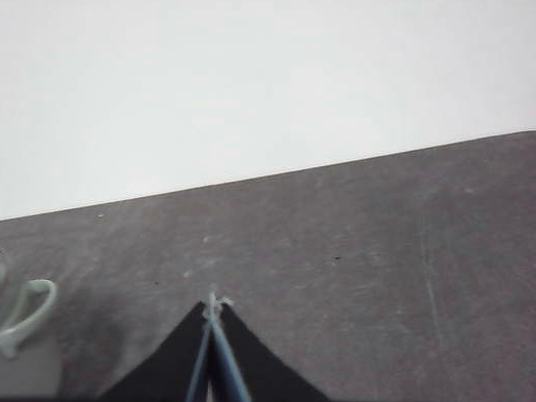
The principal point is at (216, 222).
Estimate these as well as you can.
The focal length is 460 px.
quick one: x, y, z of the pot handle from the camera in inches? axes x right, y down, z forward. (-6.0, 3.2, 13.7)
